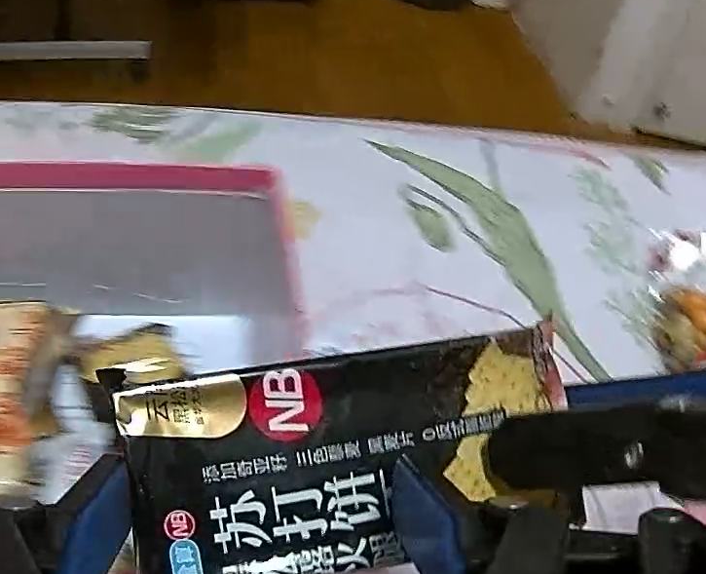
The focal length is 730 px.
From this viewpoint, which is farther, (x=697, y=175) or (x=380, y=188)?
(x=697, y=175)

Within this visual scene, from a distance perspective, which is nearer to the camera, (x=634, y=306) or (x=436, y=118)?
(x=634, y=306)

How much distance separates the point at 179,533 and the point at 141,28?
55.69 inches

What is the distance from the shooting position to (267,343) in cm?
37.1

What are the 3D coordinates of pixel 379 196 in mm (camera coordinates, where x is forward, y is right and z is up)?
(491, 18, 61)

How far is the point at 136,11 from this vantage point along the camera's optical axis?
142.0 cm

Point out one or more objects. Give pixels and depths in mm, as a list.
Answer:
- floral bedspread (541,224): 506 mm
- open pink box (16,180): 303 mm

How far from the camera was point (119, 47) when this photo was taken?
4.017 feet

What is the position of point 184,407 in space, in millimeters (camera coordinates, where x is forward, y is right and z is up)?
(150, -35, -26)

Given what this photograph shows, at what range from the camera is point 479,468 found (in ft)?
0.542

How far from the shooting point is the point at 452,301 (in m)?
0.439

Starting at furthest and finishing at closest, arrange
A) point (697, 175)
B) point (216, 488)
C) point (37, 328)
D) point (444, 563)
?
point (697, 175), point (37, 328), point (216, 488), point (444, 563)

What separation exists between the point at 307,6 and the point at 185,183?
1.365m

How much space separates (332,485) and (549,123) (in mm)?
1380

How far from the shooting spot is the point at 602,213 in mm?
530

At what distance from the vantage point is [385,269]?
1.460ft

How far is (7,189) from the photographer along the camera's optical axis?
1.000 feet

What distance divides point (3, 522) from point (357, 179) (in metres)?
0.430
